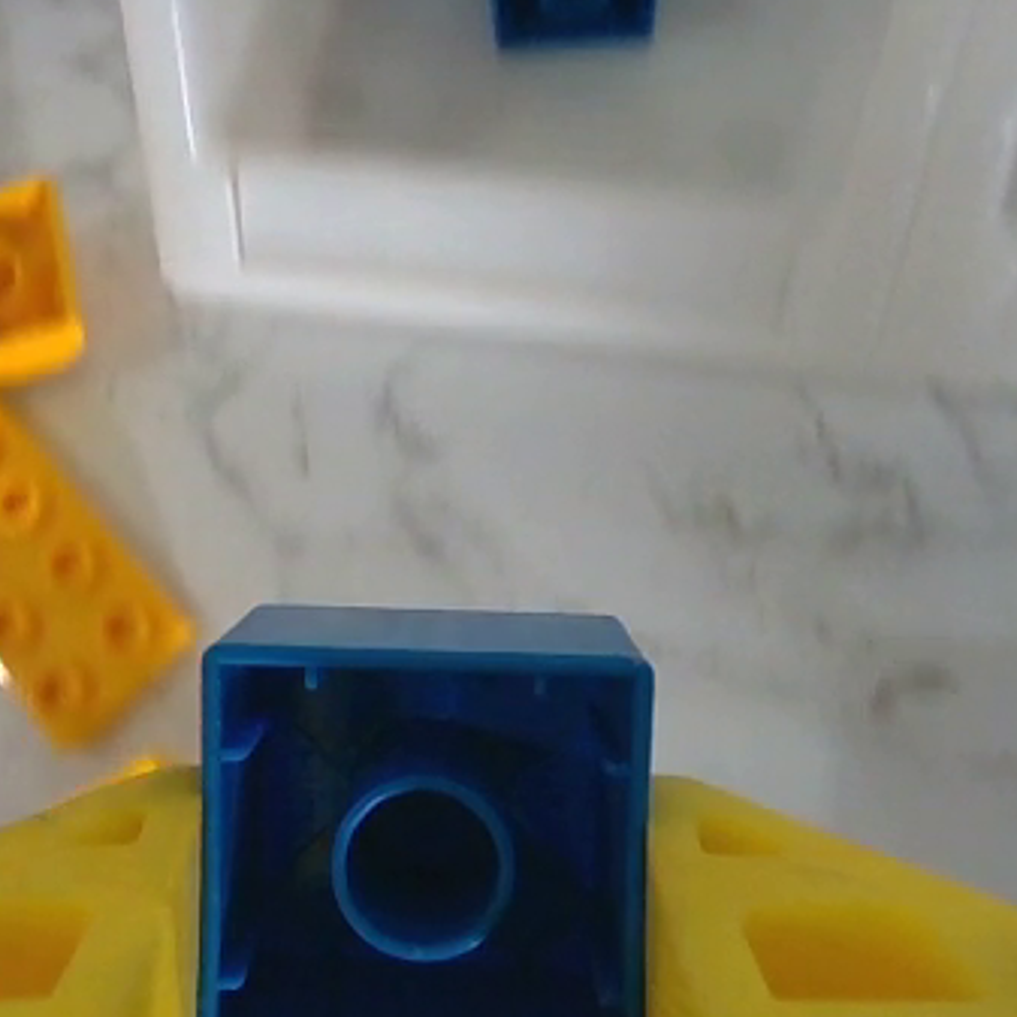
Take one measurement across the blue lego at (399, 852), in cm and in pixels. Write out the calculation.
True size ≈ 3.1 cm
Edges: (204, 851), (645, 855)
Size in the image = √((645 − 204)² + (855 − 851)²) = 441 px
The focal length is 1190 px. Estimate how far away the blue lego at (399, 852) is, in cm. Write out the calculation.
Distance from the camera = focal length × true size / size in the image = 1190 × 3.1 / 441 = 8.4 cm
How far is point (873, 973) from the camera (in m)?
0.071
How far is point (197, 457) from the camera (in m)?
0.232
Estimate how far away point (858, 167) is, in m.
0.174
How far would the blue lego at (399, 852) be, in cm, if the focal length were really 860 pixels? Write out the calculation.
Distance from the camera = focal length × true size / size in the image = 860 × 3.1 / 441 = 6.0 cm
